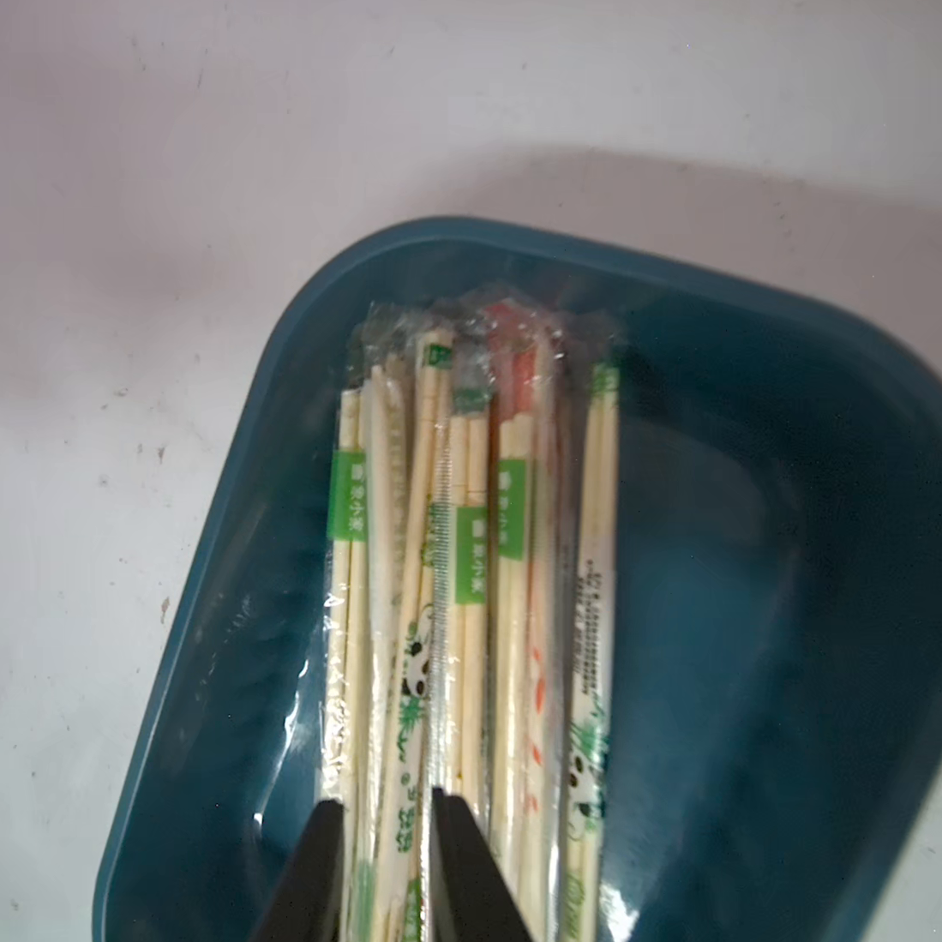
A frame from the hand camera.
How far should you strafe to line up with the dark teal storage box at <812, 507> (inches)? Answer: 4.6 to the right
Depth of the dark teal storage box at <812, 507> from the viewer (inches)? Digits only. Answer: 6.4
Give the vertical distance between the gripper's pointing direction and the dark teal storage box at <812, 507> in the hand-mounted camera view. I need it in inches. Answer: 0.5 up
